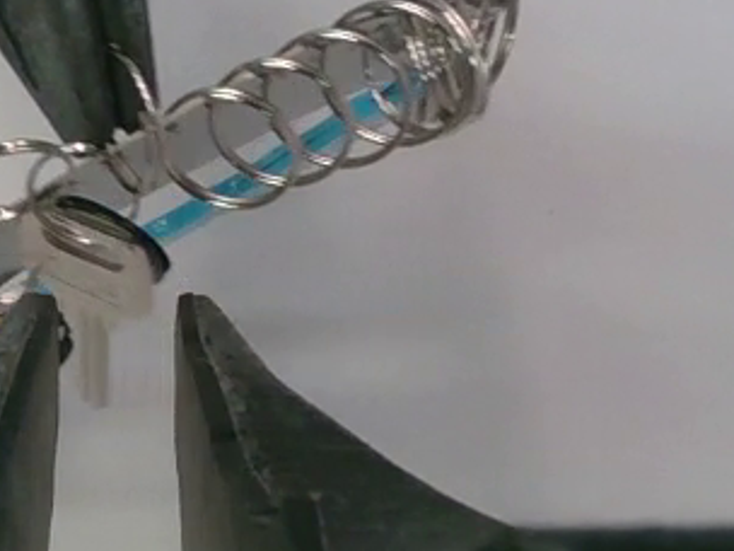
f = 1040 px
(1) I'd like the distance from the camera to the spot at (x=496, y=269). (in centimeters)
Solution: around 41.8cm
(2) Kindly provide the distance between the spot at (x=68, y=288) and the spot at (x=136, y=129). (in centimeters)
Solution: around 2.8cm
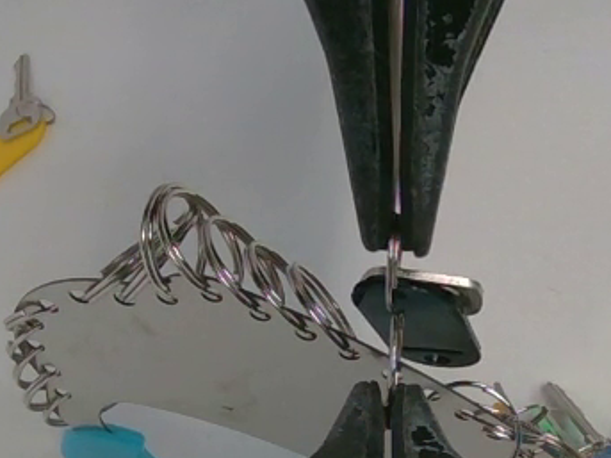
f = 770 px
(3) I'd like the distance from the camera to the spot at (x=592, y=182). (in centimeters)
Solution: around 27.1cm
(4) Kindly provide the distance between the spot at (x=43, y=50) and the spot at (x=512, y=72). (in centimeters)
Solution: around 24.3cm
